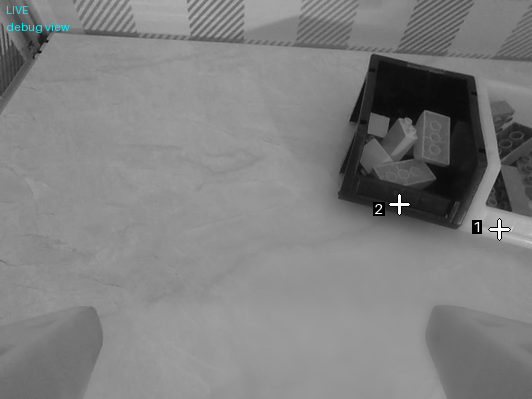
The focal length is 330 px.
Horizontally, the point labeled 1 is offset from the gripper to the right.
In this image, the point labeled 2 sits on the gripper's right.
